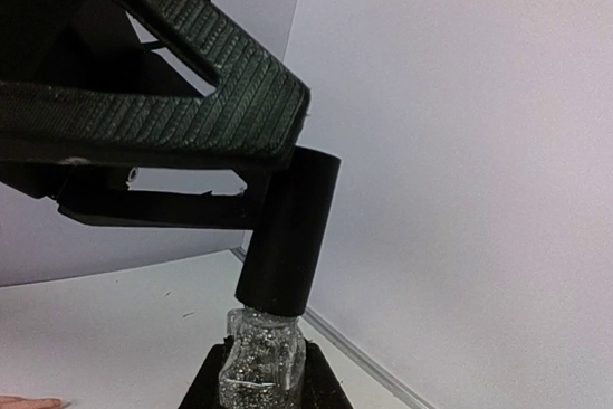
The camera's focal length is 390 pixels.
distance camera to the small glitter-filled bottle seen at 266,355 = 7.1 cm
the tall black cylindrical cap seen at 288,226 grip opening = 1.4 cm
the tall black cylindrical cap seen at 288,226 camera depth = 7.7 cm
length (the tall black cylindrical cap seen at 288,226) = 3.5 cm
